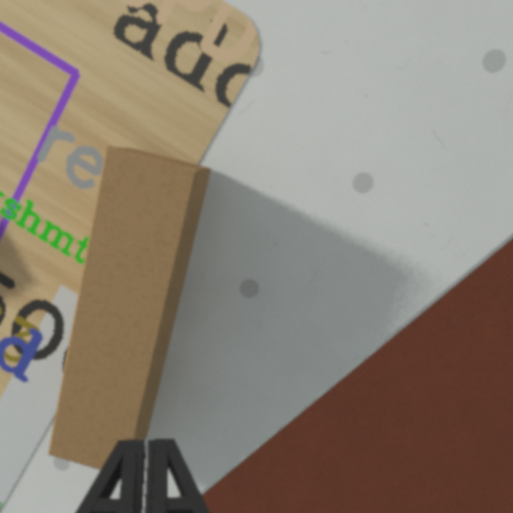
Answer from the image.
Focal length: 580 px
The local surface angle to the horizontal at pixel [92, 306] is 0 deg.
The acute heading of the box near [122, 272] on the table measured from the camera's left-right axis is 75 deg.
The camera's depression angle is 80 deg.
